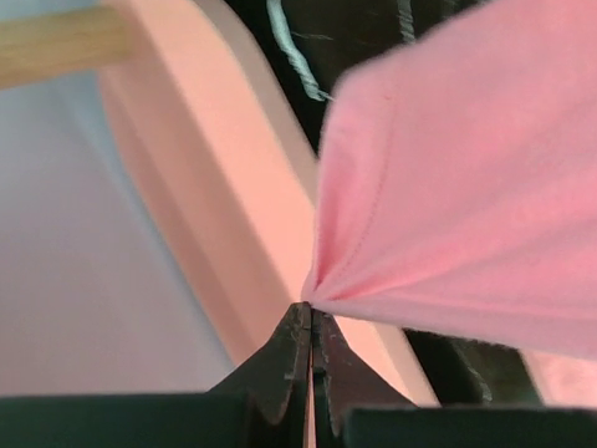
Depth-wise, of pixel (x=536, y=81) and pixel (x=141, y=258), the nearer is pixel (x=536, y=81).
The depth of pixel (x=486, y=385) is 22.4 cm.
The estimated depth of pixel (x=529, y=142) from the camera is 17.4 cm.
